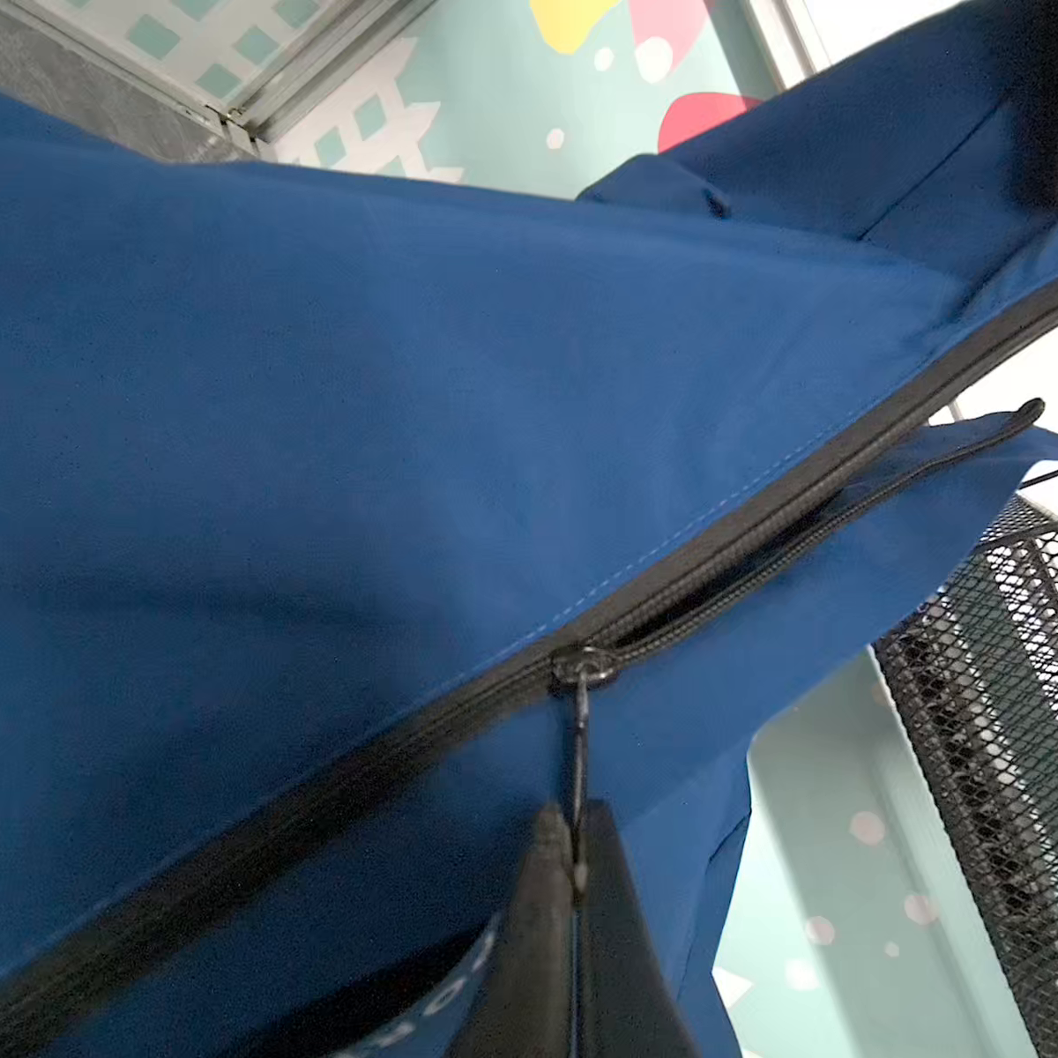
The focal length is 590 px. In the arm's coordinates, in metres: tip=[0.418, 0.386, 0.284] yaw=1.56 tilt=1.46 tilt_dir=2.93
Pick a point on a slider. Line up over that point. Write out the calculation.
Slider: pixel (584, 668)
Going straight down, the gripper lands at: (483, 874)
Gap right in the picture ≈ -0.010 m, after correcting for the viewing angle (in raw pixels, the point is right of the landing spot)
Gap up in the picture ≈ 0.024 m
Picture right, in the arm's axes = (cos(yaw), sin(yaw)) = (cos(1.56), sin(1.56)) = (0.011, 1.000)
Picture up, in the arm's axes = (-sin(yaw), cos(yaw)) = (-1.000, 0.011)
Move = gap right * picture right + gap up * picture up = -0.010 * (0.011, 1.000) + 0.024 * (-1.000, 0.011) = (-0.024, -0.010) m
Target = tip + move = (0.418, 0.386) + (-0.024, -0.010) = (0.394, 0.376) m
Length of the move = sqrt((-0.024)^2 + (-0.010)^2) = 0.026 m
Lined up to begin with (within 0.02 m)? 0.026 >= 0.02, so no
